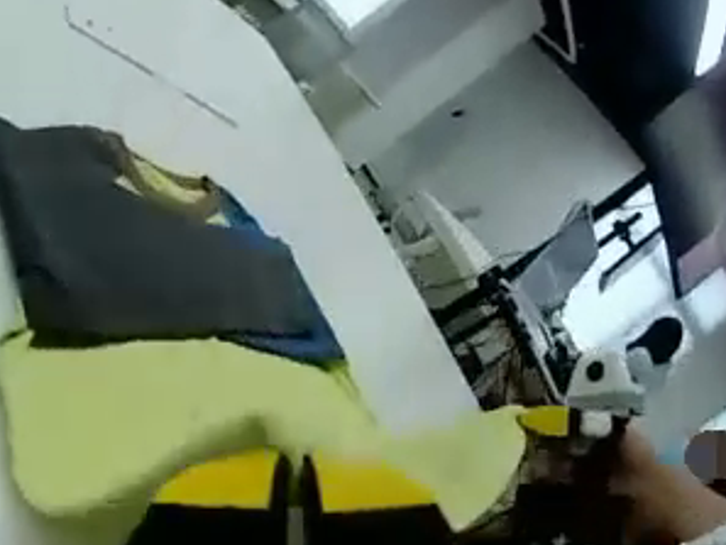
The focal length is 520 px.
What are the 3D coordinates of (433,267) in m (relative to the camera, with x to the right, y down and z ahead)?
(0.396, -0.025, 2.863)

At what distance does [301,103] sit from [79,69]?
0.81 m

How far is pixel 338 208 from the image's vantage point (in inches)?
34.73

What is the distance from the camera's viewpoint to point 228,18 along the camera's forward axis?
1.08 meters

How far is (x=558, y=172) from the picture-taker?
503.6 cm

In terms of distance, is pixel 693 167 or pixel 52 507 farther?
pixel 693 167

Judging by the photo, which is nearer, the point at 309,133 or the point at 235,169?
the point at 235,169

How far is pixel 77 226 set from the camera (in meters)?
0.28

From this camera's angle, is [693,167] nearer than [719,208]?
Yes

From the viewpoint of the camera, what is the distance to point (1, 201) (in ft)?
0.80

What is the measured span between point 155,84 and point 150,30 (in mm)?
154

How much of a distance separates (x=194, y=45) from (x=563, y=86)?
5292mm

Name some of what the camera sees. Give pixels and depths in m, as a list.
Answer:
- garment (179, 323): 0.310 m

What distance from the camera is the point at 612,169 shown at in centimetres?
487.3

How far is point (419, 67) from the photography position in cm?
441.0

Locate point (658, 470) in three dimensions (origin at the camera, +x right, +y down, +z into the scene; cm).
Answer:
(32.7, 21.6, 46.4)

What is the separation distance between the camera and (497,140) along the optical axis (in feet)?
17.22
